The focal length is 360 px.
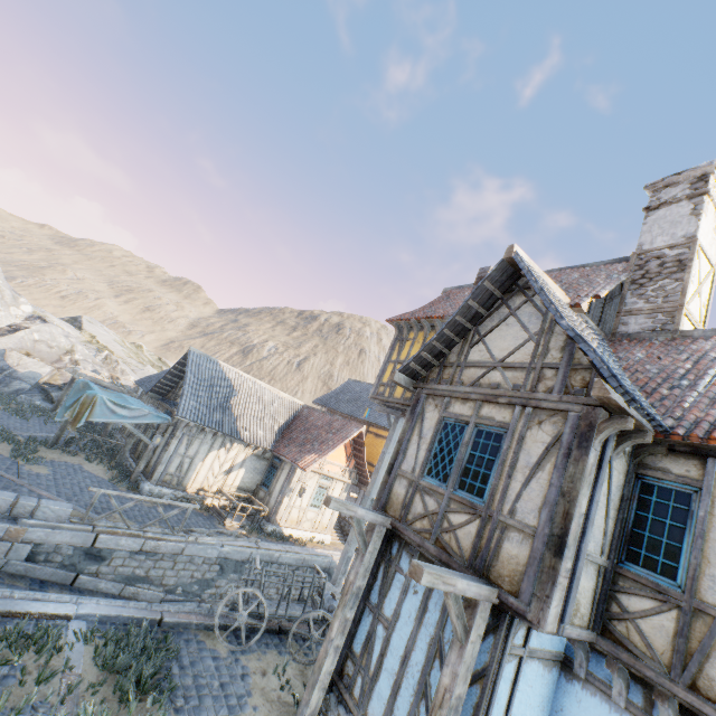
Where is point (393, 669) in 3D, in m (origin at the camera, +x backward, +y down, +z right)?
(-6.02, 5.24, 0.59)

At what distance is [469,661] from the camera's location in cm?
477

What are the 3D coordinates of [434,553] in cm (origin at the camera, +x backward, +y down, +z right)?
(-614, 335, 131)

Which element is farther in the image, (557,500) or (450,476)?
(450,476)

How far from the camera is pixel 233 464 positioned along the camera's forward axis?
17.7m

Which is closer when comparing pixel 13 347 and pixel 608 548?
pixel 608 548

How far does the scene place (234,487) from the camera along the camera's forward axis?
17.9 metres

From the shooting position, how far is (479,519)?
582 cm

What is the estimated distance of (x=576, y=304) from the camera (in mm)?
8031

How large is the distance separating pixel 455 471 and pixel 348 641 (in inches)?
158

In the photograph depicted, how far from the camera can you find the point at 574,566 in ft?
15.5

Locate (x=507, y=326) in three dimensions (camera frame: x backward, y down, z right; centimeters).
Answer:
(-734, -65, 306)

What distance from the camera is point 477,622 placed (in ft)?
15.9

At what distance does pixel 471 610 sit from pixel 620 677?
2.08m

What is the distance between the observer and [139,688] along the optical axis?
20.0ft

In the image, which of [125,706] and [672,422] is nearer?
[672,422]

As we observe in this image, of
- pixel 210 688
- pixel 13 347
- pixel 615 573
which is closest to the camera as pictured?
pixel 615 573

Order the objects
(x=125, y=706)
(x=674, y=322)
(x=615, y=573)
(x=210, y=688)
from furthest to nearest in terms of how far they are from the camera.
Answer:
(x=674, y=322) → (x=210, y=688) → (x=125, y=706) → (x=615, y=573)

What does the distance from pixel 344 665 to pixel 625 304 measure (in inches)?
401

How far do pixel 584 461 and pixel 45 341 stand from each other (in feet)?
103

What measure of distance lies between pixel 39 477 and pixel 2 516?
3.73 meters

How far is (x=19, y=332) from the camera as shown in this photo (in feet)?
75.9

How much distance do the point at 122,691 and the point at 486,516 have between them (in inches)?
261
